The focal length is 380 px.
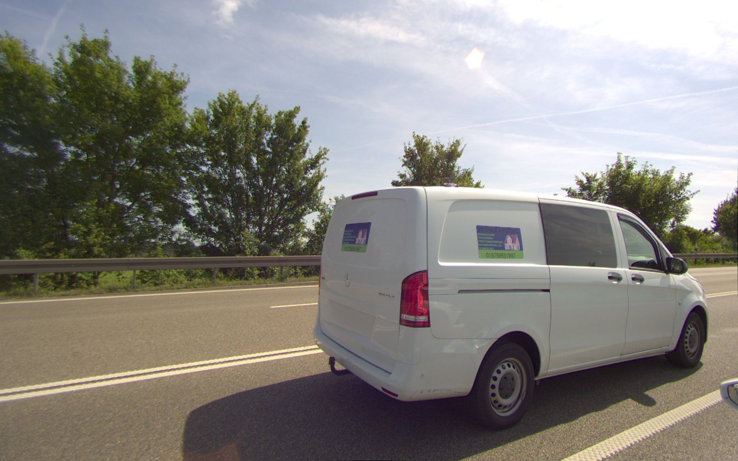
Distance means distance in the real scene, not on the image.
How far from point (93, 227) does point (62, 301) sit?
14.0 feet

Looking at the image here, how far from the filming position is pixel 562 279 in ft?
11.0

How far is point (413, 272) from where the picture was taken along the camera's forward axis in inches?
99.6

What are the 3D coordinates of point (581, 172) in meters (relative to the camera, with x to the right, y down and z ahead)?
(15.42, -4.27, 27.82)

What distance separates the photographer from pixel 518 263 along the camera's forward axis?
311 cm

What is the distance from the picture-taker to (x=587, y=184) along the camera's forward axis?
27.6m

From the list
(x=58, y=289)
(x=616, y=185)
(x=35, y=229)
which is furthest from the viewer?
(x=616, y=185)

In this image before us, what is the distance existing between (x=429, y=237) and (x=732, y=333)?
6.49 meters

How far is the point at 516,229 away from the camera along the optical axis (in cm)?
308

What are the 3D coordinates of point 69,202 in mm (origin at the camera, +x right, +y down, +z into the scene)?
(-9422, -912, 11783)

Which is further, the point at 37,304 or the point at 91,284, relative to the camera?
the point at 91,284

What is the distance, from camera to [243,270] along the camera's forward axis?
204 cm

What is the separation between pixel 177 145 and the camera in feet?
44.0

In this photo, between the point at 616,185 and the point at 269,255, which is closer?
the point at 269,255

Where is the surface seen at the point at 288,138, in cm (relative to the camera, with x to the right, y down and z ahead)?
(-49, -54, 224)

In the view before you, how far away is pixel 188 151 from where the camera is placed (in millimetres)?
14123

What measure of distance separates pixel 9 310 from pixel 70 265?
247 cm

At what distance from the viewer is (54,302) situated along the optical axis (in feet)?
25.6

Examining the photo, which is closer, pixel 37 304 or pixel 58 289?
pixel 37 304

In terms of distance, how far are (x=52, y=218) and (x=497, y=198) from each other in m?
12.8

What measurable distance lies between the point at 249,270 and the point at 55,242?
1229cm

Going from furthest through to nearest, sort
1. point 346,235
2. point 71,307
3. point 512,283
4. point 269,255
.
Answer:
1. point 71,307
2. point 512,283
3. point 346,235
4. point 269,255

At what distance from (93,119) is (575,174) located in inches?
1112
